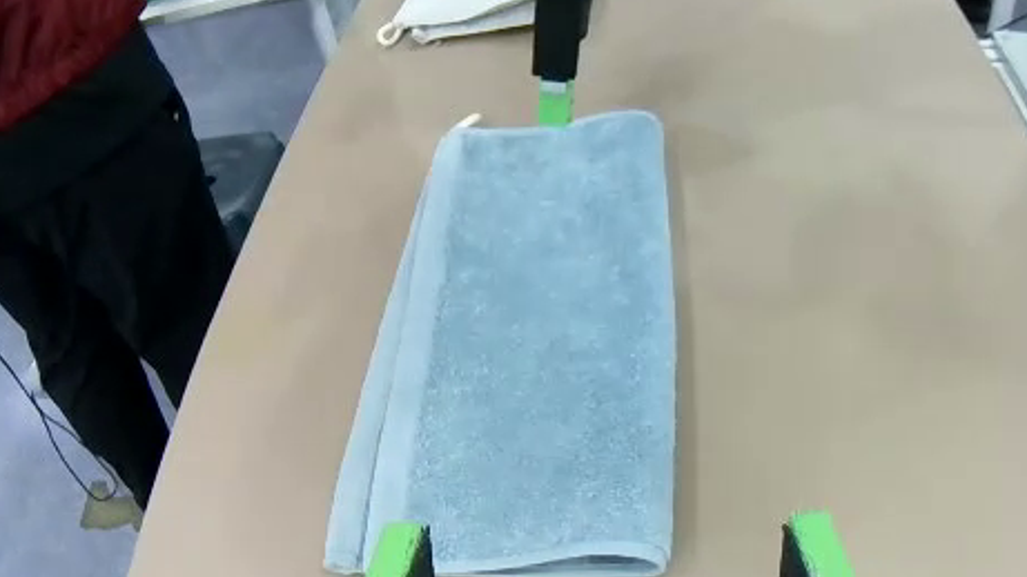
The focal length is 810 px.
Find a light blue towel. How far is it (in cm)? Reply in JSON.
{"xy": [513, 428], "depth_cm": 43.3}
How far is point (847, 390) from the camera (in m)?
0.43
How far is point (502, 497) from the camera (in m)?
0.41
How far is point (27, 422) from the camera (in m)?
1.57
